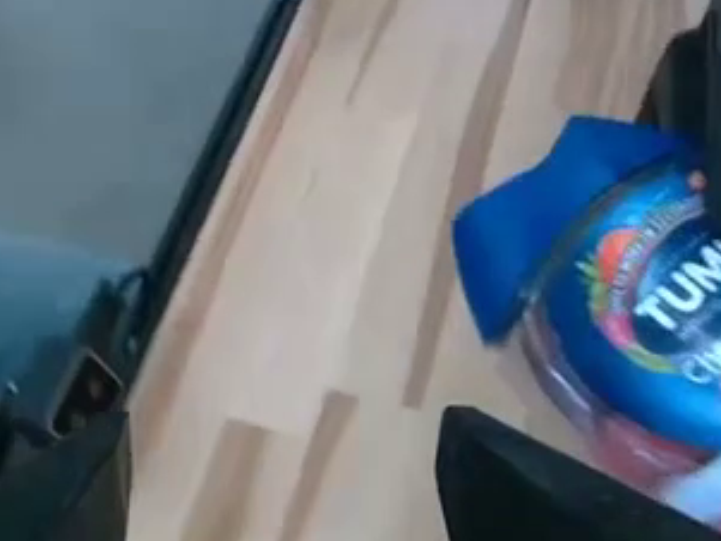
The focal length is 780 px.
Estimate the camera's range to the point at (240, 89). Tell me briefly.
Roughly 0.484 m from the viewpoint.
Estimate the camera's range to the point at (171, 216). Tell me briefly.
Roughly 0.438 m from the viewpoint.
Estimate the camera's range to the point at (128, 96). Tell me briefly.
Roughly 1.551 m from the viewpoint.
